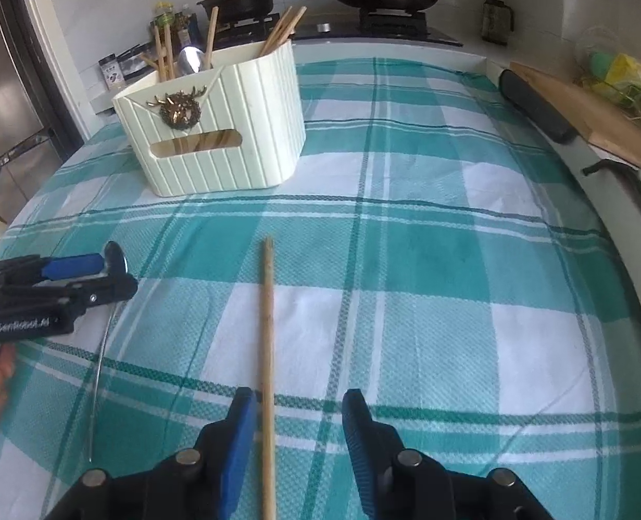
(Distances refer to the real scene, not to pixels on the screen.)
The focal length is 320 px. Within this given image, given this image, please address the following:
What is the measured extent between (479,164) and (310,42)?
521 millimetres

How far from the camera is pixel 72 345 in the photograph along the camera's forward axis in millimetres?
190

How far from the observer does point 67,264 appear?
205 mm

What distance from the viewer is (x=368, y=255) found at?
0.225 metres

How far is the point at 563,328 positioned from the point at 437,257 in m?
0.106

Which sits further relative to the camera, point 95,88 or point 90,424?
point 95,88

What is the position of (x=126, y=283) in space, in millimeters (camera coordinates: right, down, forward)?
(-130, 11, 187)

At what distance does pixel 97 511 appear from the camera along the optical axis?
0.134 feet

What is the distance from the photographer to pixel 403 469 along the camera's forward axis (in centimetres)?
6.6

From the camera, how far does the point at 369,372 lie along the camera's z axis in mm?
166

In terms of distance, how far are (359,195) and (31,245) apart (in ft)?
1.392

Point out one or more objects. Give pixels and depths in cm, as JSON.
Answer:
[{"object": "slim bamboo chopstick", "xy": [269, 368], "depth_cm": 17.1}]

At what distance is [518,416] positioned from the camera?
0.137m

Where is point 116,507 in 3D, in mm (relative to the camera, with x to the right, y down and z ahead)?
(-50, 59, 49)

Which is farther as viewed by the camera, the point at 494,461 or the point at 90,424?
the point at 90,424

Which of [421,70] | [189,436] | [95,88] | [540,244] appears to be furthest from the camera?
[95,88]

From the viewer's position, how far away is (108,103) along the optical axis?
69.6 cm

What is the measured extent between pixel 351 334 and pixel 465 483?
12.4cm
